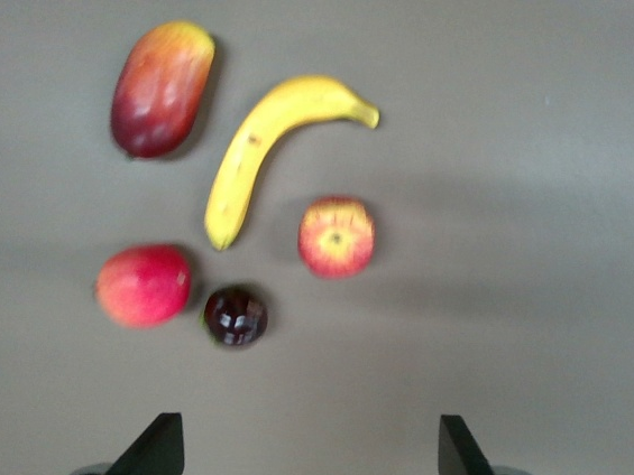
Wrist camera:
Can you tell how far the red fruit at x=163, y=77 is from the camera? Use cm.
34.4 cm.
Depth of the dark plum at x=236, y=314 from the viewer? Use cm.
39.0 cm.
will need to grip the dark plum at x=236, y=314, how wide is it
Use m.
0.056 m.
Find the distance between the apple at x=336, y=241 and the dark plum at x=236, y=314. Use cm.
11.3 cm.
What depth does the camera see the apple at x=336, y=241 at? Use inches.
14.3 in.
